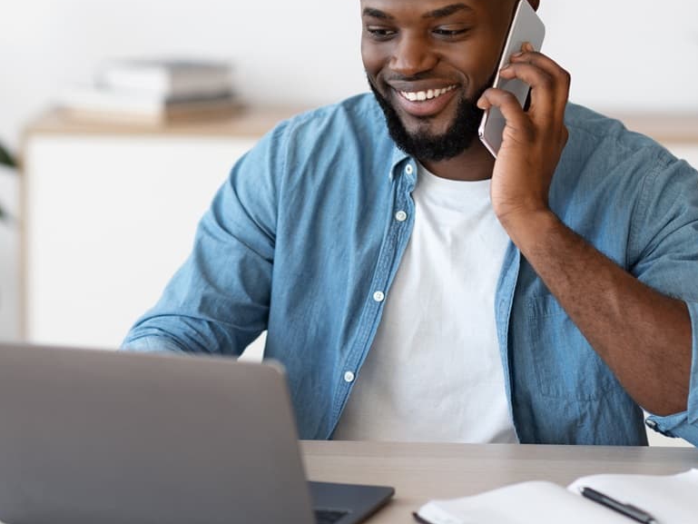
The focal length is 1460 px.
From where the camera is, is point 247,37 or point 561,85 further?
point 247,37

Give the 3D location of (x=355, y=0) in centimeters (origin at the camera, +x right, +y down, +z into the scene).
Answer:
(1, -61, 337)

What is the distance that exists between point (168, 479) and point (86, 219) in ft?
6.44

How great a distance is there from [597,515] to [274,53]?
227 centimetres

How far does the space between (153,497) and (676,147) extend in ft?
6.62

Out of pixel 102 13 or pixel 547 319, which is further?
pixel 102 13

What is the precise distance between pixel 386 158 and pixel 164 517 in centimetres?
76

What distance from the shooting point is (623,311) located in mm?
1632

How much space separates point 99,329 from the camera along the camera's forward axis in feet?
10.5

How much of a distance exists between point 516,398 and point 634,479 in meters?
0.41

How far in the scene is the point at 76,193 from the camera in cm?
315

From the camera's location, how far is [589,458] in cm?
154

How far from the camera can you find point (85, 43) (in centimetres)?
342

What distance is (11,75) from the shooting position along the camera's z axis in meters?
3.44

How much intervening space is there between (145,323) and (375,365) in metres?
0.29

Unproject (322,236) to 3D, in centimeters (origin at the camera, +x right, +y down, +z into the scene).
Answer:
(-3, -3, 190)

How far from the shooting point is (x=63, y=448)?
1.29 m

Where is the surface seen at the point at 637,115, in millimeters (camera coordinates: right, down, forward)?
(665, -336, 3328)

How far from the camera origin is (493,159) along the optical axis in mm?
1902

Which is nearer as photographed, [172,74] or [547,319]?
[547,319]

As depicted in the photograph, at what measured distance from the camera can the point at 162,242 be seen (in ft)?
10.4
